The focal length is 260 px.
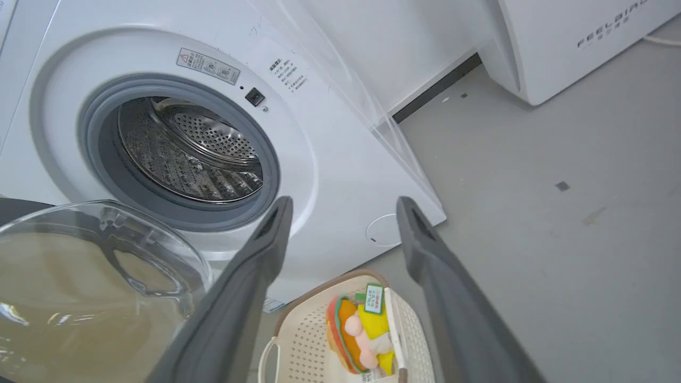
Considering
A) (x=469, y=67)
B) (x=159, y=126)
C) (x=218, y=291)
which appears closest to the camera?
(x=218, y=291)

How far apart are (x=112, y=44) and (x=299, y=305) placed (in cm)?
55.2

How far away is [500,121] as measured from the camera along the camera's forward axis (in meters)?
0.674

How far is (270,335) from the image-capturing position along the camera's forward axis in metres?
0.791

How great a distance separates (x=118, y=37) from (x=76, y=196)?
35.0 cm

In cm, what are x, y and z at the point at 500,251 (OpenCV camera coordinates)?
(31.2, 12.4, 49.9)

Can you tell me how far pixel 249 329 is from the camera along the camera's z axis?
0.069 meters

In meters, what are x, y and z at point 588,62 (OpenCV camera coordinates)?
(0.536, -0.269, 0.538)

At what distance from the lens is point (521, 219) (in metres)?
0.505

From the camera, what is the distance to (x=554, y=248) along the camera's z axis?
44.1 centimetres

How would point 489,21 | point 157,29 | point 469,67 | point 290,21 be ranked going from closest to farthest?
1. point 157,29
2. point 290,21
3. point 489,21
4. point 469,67

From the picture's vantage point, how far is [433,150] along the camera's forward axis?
78.1 centimetres

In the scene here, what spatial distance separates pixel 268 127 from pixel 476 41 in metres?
0.576

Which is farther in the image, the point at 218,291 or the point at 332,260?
the point at 332,260

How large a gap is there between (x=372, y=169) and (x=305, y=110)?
0.524 feet

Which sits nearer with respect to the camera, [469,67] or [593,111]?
[593,111]

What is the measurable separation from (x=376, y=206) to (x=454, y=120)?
0.448m

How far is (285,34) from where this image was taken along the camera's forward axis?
13.25 inches

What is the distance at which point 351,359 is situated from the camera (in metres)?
0.491

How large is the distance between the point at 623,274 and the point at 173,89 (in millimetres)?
713

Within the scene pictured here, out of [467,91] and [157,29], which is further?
[467,91]

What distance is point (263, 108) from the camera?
409 millimetres

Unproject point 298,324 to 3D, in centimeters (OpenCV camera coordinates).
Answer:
(-9.2, 30.7, 58.6)
